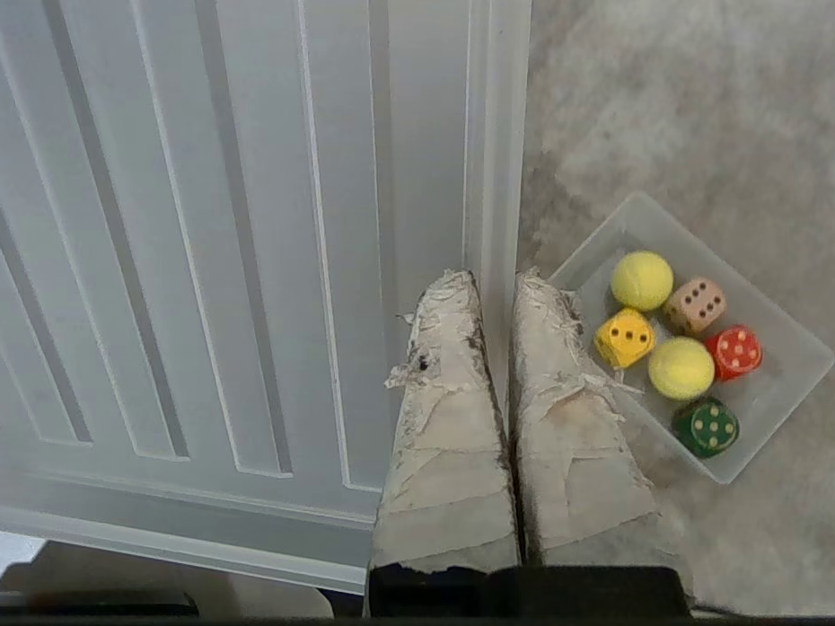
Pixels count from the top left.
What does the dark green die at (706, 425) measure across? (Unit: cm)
About 5.4 cm.
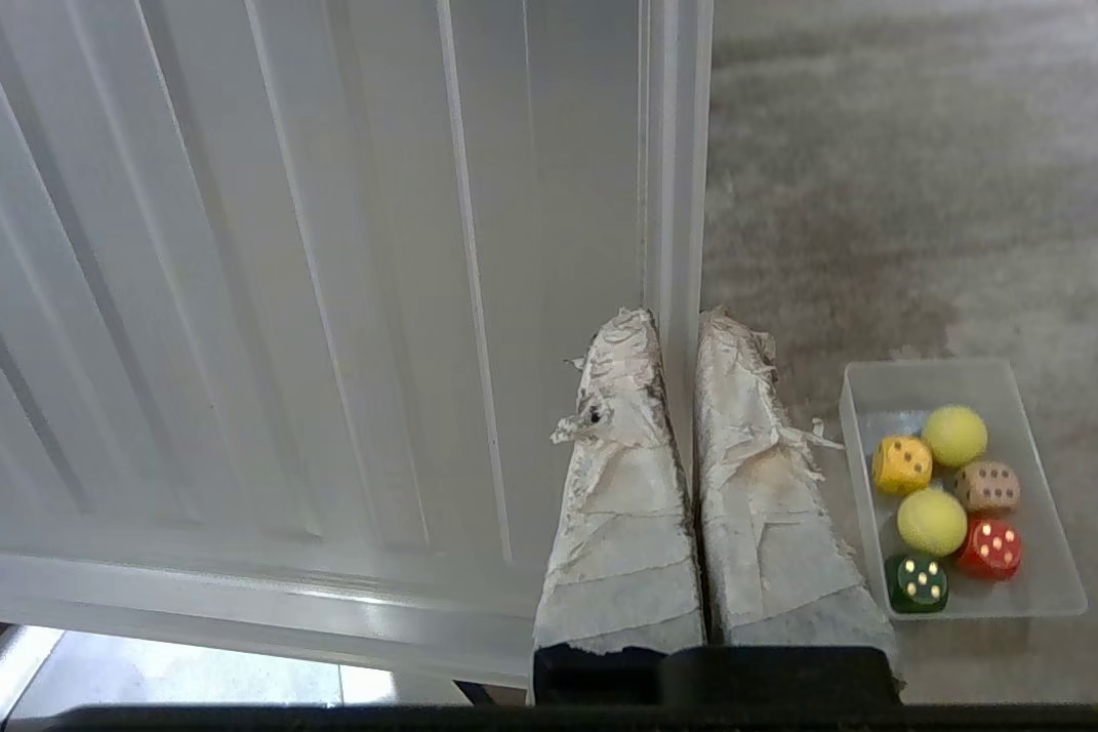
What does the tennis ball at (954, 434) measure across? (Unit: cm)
About 6.1 cm.
